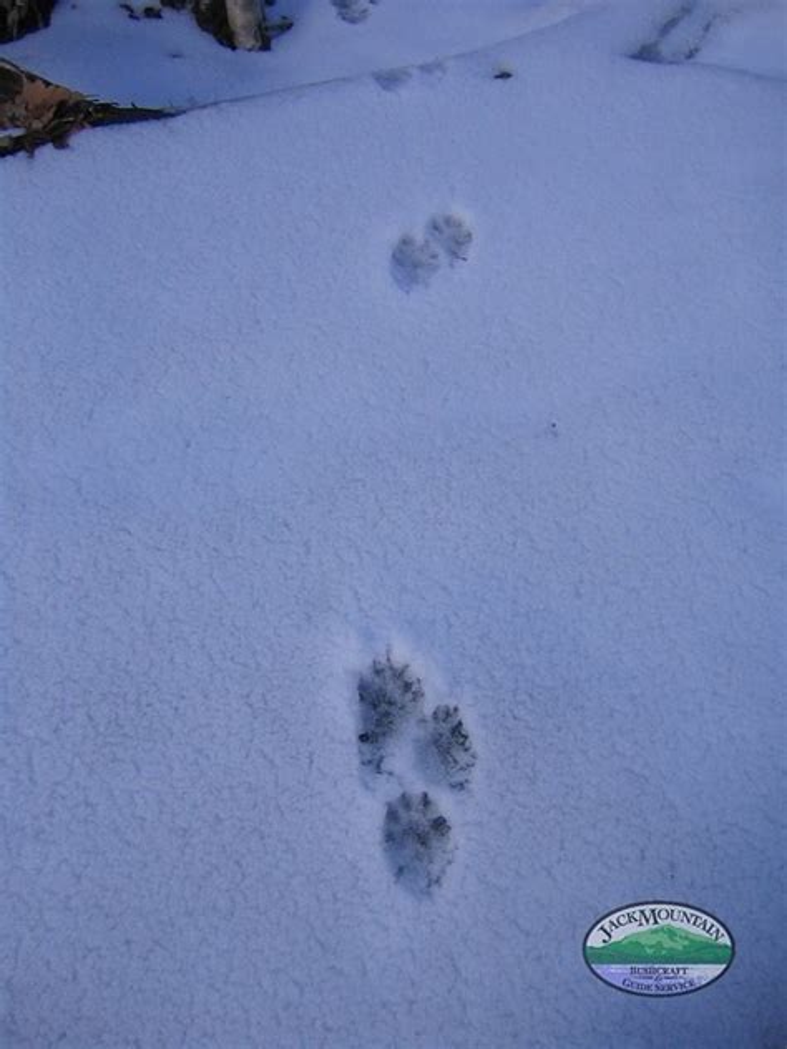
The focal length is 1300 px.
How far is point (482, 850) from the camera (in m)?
0.709
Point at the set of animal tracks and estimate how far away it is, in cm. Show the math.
Position in the image: (412, 769)
Edge pixels: (389, 653), (430, 890)
Span in pixels = sqrt((430 - 389)^2 + (890 - 653)^2) = 241 px
True span: about 13.7 cm
Distance from the camera = focal length * true span / span in pixels = 1300 * 13.7 / 241 = 73.9 cm
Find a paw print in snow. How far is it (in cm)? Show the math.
Position in the image: (386, 709)
Edge pixels: (371, 767), (397, 664)
Span in pixels = sqrt((397 - 371)^2 + (767 - 664)^2) = 106 px
True span: about 6.1 cm
Distance from the camera = focal length * true span / span in pixels = 1300 * 6.1 / 106 = 74.8 cm
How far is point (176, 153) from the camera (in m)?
0.955
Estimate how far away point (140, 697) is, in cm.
74.0
